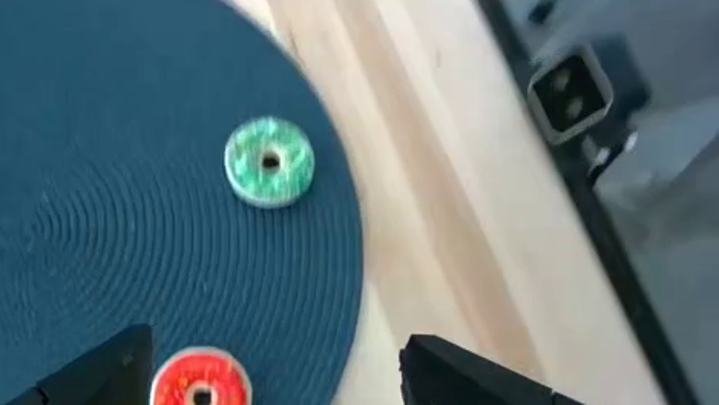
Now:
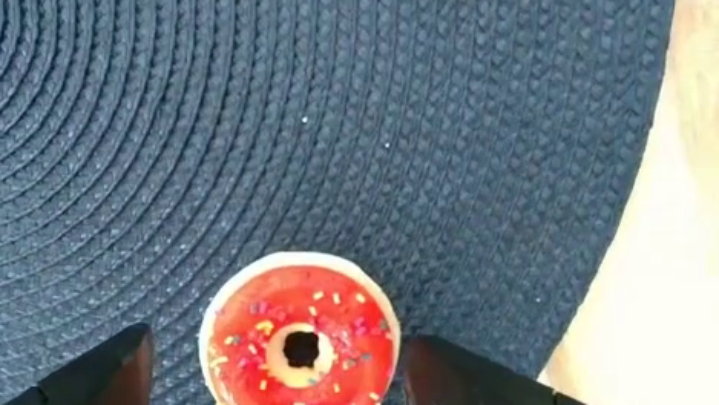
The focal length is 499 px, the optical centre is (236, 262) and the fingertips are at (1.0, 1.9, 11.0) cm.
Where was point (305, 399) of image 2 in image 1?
out of view
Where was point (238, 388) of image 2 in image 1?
out of view
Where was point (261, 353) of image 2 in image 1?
[181, 397]
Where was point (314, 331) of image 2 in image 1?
[209, 388]
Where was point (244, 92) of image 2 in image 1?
[176, 270]
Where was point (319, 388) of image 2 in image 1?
out of view
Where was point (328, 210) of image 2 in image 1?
[217, 332]
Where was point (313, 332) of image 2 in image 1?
[208, 388]
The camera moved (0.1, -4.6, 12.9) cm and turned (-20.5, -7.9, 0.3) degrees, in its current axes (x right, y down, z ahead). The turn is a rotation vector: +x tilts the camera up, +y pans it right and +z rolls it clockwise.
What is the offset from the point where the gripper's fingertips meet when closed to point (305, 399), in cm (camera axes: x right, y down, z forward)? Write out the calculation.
Match in image 1: out of view, so can't triangulate
Estimated depth ~ 12.3 cm
Right of the camera = (x - centre x) * depth / focal length = (305 - 236) * 12.3 / 499 = 1.7 cm
Down from the camera = (y - centre y) * depth / focal length = (399 - 262) * 12.3 / 499 = 3.4 cm
From the fingertips = (right, down, depth) - fingertips = (1.7, 3.4, 12.3) - (1.0, 1.9, 11.0) = (0.7, 1.5, 1.3) cm
Between the fingers? no
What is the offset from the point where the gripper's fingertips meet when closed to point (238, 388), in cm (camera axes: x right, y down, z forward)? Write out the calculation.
Match in image 1: out of view, so can't triangulate
Estimated depth ~ 12.2 cm
Right of the camera = (x - centre x) * depth / focal length = (238 - 236) * 12.2 / 499 = 0.0 cm
Down from the camera = (y - centre y) * depth / focal length = (388 - 262) * 12.2 / 499 = 3.1 cm
From the fingertips = (right, down, depth) - fingertips = (0.0, 3.1, 12.2) - (1.0, 1.9, 11.0) = (-1.0, 1.2, 1.2) cm
Between the fingers? maybe
